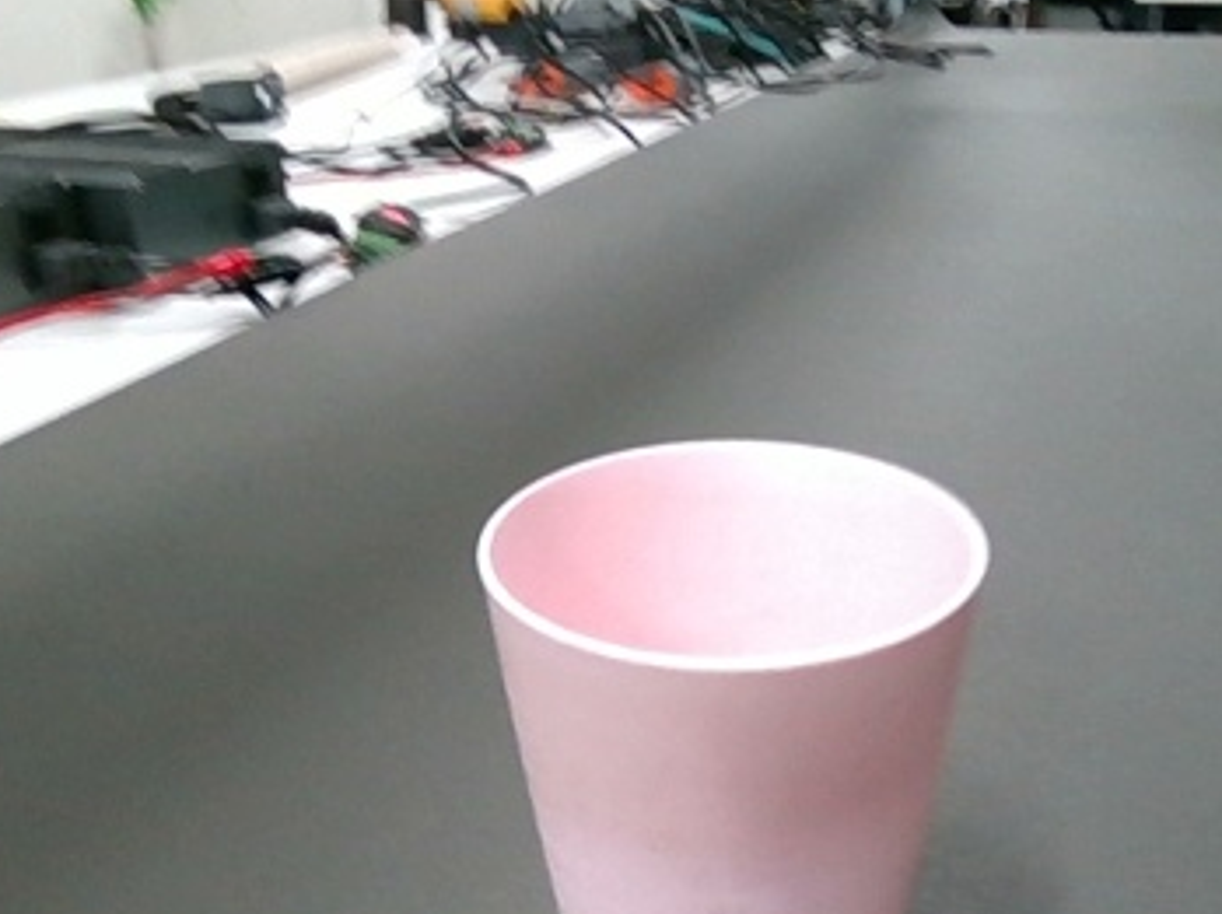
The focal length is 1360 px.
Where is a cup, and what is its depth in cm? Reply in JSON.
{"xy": [726, 618], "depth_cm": 23.9}
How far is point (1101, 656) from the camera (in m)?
0.33
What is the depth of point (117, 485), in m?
0.44
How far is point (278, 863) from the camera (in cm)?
26.7
